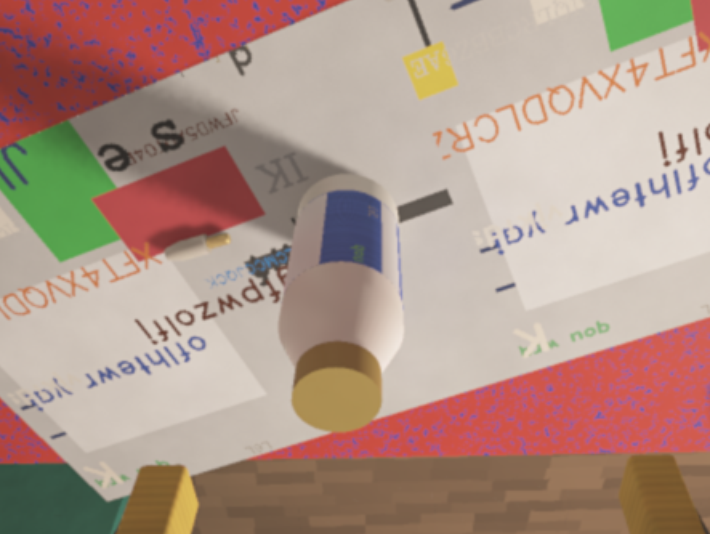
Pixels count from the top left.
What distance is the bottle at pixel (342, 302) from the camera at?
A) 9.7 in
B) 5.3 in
A
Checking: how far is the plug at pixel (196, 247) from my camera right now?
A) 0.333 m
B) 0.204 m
A
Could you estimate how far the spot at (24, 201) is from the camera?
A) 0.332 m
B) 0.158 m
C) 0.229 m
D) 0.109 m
A
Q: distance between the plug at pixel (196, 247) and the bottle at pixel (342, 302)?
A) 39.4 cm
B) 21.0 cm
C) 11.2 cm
C
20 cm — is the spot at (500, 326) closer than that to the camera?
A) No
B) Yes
A
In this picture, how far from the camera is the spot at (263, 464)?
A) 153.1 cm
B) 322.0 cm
A
